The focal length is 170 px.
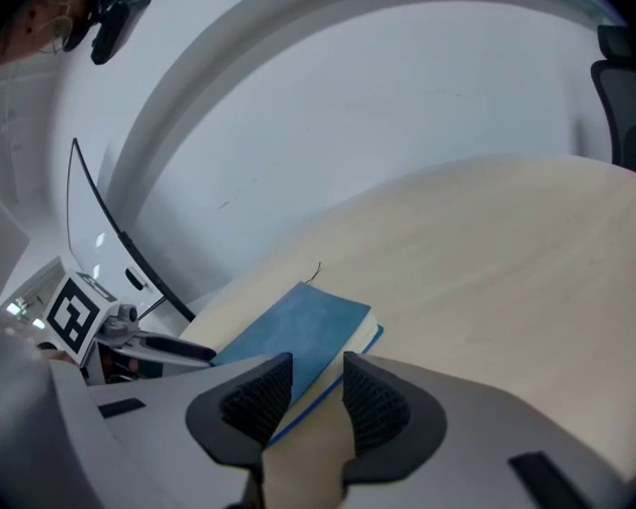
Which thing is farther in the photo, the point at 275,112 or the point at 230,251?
the point at 230,251

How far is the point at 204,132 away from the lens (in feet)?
1.892

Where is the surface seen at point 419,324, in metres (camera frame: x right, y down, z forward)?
(0.077, 0.052, 0.115)

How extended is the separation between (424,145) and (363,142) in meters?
0.213

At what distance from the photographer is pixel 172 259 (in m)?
0.953

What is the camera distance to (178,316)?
128.6 centimetres

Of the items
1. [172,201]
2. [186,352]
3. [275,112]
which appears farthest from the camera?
[172,201]

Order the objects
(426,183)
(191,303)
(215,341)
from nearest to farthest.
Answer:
(215,341) → (426,183) → (191,303)

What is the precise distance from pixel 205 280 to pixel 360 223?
1044mm

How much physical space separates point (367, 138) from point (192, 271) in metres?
1.172

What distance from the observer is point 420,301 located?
132mm

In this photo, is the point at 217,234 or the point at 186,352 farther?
the point at 217,234

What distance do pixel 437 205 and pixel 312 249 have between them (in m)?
0.248

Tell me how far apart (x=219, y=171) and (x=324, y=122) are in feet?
1.542

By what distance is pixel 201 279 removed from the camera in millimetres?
985

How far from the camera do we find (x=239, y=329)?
0.244 meters

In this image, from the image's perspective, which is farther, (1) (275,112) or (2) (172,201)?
(2) (172,201)

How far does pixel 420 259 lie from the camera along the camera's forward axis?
0.174 m

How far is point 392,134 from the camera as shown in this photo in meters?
0.508

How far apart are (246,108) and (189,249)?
79.8 cm

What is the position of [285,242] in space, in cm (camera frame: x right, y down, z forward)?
(-10.7, -4.0, 56.3)

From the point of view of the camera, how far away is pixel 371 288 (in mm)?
178

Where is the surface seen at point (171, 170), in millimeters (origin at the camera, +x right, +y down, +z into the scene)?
(-717, -429, 670)
